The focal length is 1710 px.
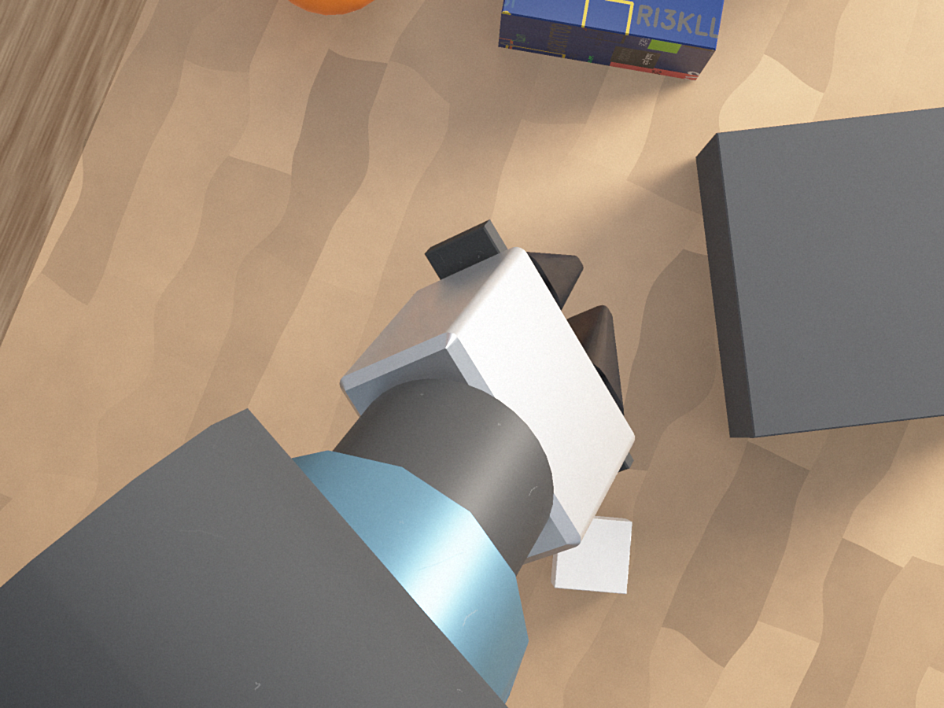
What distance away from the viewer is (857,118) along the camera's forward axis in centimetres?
83.3

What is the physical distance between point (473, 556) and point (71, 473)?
553mm

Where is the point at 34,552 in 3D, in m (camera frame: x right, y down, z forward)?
(-0.230, 0.104, 0.896)

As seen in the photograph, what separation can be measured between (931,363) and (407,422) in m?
0.46

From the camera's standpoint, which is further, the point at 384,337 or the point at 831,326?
the point at 831,326

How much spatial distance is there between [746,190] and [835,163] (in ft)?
0.15

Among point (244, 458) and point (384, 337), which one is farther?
point (384, 337)

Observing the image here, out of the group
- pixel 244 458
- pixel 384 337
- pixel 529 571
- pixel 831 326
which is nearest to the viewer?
pixel 244 458

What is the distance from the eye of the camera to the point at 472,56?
2.985ft

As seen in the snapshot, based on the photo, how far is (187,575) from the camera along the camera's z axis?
1.040 ft

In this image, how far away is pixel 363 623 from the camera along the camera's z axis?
13.15 inches

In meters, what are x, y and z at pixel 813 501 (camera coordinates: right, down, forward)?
(0.180, 0.078, 0.900)

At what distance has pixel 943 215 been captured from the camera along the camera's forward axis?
83.2 centimetres

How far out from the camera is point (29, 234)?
5.938 ft

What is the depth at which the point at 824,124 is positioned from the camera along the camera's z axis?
0.83 metres

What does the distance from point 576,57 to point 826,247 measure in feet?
0.57

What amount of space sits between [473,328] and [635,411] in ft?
1.48

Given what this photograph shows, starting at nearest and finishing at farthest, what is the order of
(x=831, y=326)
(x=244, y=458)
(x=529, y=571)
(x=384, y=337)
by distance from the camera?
(x=244, y=458), (x=384, y=337), (x=831, y=326), (x=529, y=571)

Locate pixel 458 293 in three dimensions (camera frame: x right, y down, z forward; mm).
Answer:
(-4, -17, 486)

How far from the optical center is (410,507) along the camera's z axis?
385mm

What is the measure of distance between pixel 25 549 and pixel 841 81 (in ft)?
1.63

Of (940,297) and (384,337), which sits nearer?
(384,337)

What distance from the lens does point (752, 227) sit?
83.1 centimetres
